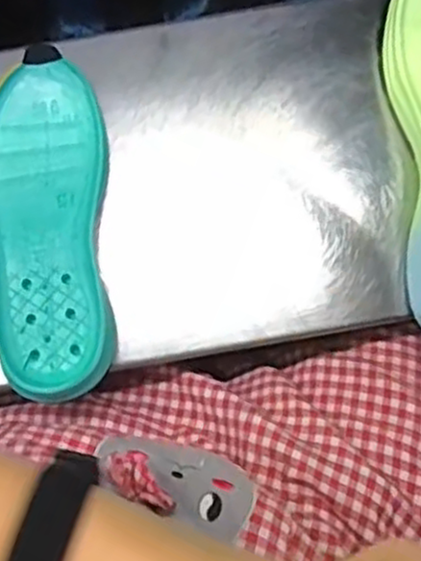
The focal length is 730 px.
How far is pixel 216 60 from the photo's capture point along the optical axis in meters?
0.513

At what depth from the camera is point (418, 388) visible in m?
0.508

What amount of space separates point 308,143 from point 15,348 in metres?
0.243

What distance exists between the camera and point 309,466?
453mm

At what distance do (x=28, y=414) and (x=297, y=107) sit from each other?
0.284 meters

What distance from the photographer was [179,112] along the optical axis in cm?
50.8

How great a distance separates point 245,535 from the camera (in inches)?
16.50

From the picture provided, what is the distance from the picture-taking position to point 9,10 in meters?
0.575

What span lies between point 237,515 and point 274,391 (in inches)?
4.18

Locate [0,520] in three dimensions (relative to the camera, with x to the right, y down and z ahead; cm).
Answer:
(-7.1, 8.0, 24.9)

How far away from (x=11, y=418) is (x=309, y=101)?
304 mm

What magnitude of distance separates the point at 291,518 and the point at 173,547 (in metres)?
0.194

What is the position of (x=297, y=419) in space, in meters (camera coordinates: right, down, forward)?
(0.055, 0.089, 0.489)

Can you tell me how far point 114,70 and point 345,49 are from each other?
0.167 meters

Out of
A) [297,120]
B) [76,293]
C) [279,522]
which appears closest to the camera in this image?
[279,522]

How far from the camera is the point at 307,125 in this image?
20.35 inches

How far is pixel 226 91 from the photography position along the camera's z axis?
1.679ft

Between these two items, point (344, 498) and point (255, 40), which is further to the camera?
point (255, 40)

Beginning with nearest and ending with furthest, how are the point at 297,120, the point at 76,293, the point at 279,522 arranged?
the point at 279,522, the point at 76,293, the point at 297,120

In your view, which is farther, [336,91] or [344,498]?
[336,91]

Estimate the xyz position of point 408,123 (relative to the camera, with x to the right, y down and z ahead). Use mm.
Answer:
(134, -107, 503)

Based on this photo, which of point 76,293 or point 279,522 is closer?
point 279,522

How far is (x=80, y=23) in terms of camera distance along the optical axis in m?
0.557
